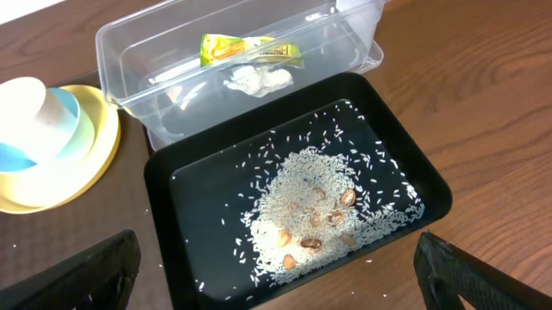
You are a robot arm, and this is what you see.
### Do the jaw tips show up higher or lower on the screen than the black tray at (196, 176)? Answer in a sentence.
In the picture, the jaw tips appear lower than the black tray at (196, 176).

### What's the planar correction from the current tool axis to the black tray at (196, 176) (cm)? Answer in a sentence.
Go 9.2 cm to the left and 8.9 cm down.

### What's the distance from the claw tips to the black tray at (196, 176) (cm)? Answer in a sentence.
Distance is 25.2 cm.

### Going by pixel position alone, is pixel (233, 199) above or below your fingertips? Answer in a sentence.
Pixel (233, 199) appears above the fingertips in the image.

